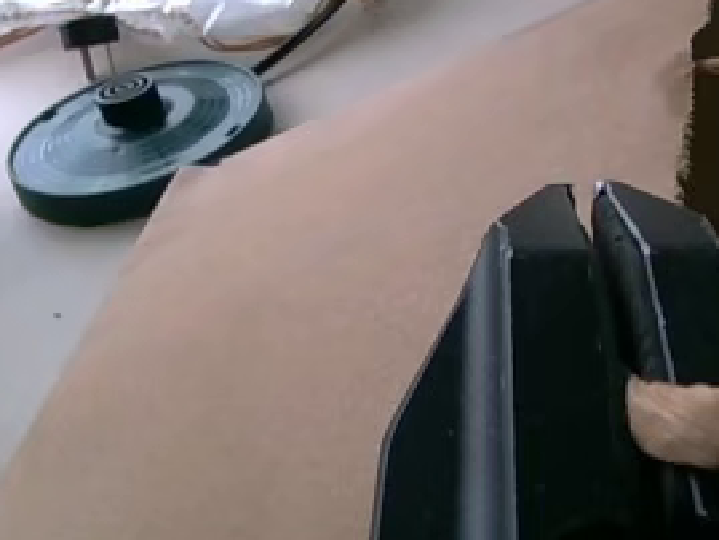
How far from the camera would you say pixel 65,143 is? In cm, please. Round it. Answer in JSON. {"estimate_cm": 47}
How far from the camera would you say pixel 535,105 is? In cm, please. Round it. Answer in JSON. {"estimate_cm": 16}
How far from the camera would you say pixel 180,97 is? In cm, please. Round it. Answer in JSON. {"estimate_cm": 49}
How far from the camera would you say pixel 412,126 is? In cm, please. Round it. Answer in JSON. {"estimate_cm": 18}
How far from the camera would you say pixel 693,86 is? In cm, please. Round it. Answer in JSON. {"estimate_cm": 14}
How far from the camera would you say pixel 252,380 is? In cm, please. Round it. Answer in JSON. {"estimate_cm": 16}
